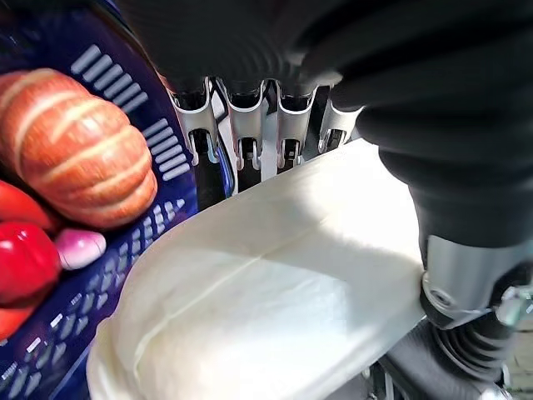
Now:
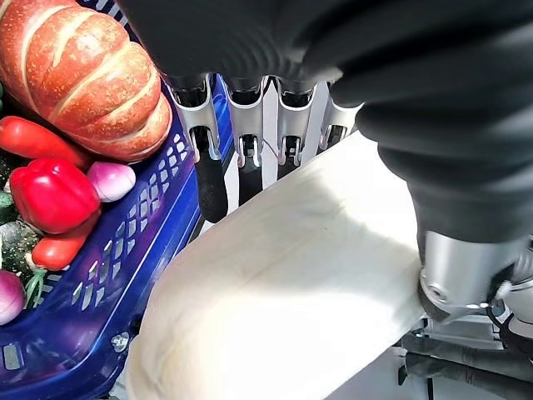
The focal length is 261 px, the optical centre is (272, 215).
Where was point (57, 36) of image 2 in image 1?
[61, 117]
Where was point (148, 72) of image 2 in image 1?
[141, 154]
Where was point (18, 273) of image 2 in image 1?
out of view
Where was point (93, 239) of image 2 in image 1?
[42, 311]
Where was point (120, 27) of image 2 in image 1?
[122, 114]
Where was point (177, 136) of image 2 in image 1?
[158, 209]
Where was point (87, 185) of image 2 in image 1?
[52, 252]
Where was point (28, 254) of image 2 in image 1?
out of view
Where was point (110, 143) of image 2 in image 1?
[88, 211]
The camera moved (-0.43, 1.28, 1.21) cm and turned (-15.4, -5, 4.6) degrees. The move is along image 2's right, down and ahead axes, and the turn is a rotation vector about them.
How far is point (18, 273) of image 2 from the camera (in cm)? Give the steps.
In image 1: out of view, so can't triangulate
Depth ≈ 29.6 cm
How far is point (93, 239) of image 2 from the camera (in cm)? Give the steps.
In image 1: (42, 311)
Lens distortion: small
Corrected for the turn = (42, 311) rotated by (15.4, 5, -4.6) degrees = (97, 248)
Shift in y = 248 − 239 = 9 px, too small to triangulate
Depth ≈ 33.2 cm
